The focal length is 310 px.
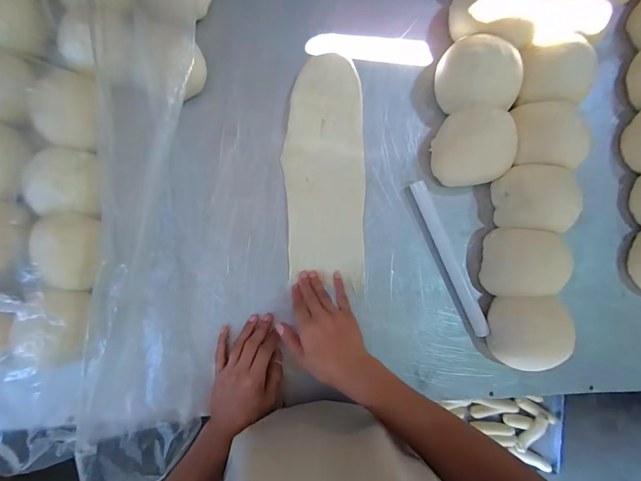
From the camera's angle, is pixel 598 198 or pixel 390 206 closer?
pixel 390 206

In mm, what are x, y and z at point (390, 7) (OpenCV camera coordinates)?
(112, -372, 490)

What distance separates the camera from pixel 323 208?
0.459m

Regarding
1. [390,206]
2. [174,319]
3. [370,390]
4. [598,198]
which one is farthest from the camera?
[598,198]

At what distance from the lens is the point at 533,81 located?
46.4 centimetres

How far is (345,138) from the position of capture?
0.463m

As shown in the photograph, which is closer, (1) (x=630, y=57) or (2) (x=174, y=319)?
(2) (x=174, y=319)

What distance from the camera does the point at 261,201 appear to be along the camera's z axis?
0.454m

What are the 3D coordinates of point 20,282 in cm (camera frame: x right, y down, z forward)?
(-35.5, 5.0, 36.3)

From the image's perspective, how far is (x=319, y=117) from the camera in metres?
0.456

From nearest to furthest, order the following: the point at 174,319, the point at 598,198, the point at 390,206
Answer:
the point at 174,319 → the point at 390,206 → the point at 598,198

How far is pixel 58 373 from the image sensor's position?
1.211ft

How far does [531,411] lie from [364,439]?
1469mm

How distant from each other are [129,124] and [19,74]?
16.2 cm

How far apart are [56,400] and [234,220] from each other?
1.022 ft

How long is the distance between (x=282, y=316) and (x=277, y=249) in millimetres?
97

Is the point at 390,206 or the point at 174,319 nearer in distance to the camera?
the point at 174,319

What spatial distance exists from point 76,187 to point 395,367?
1.638 feet

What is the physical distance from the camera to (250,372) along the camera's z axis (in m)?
0.402

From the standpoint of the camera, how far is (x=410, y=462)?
298 mm

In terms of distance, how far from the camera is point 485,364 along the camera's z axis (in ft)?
1.567

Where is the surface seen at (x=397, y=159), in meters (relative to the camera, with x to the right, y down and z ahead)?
(0.120, -0.126, 0.479)

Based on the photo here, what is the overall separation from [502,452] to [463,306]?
193 mm
